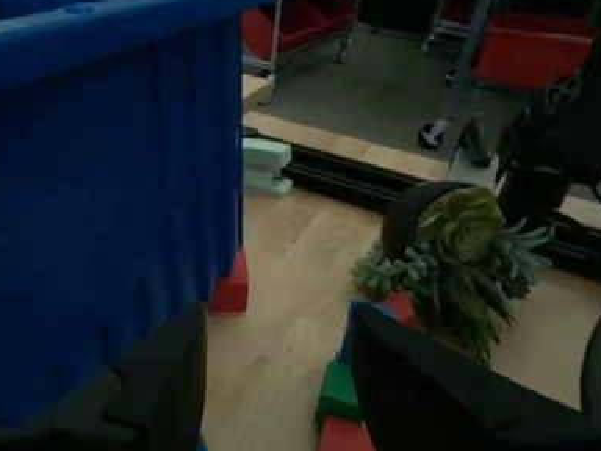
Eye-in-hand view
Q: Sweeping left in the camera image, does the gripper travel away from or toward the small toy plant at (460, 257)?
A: away from
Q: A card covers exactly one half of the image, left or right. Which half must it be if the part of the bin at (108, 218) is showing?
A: right
